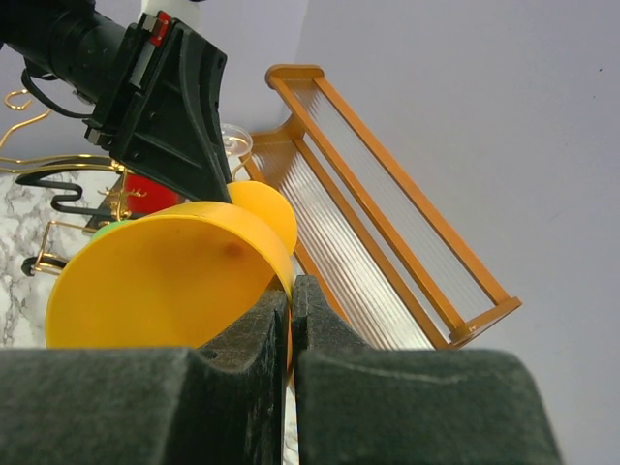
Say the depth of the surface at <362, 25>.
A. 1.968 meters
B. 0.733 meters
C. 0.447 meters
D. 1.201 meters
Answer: B. 0.733 meters
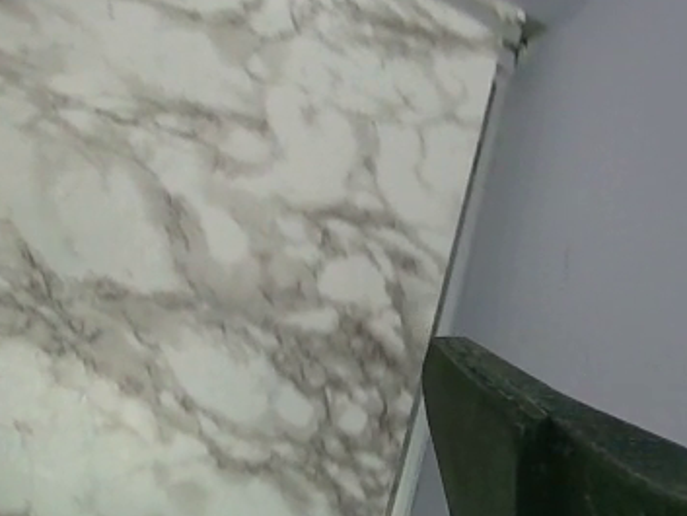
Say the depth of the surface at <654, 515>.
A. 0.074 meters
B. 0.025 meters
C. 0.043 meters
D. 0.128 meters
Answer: A. 0.074 meters
